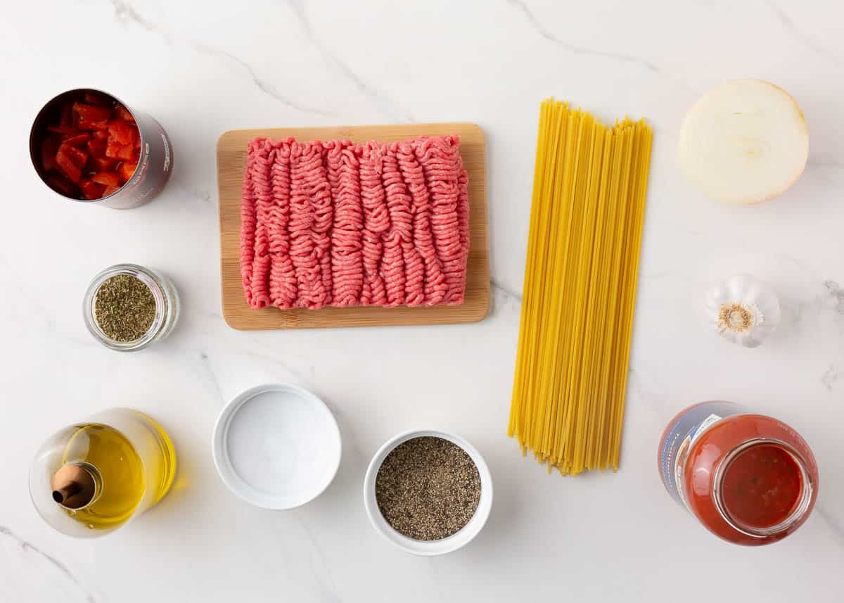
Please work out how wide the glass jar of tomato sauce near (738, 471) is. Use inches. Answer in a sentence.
To grasp the glass jar of tomato sauce near (738, 471), the gripper must open about 3 in.
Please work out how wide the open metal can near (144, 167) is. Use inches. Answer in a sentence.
To grasp the open metal can near (144, 167), the gripper must open about 3 in.
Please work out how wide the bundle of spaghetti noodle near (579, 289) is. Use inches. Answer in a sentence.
To grasp the bundle of spaghetti noodle near (579, 289), the gripper must open about 3 in.
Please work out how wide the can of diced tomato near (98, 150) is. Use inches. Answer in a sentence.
To grasp the can of diced tomato near (98, 150), the gripper must open about 3 in.
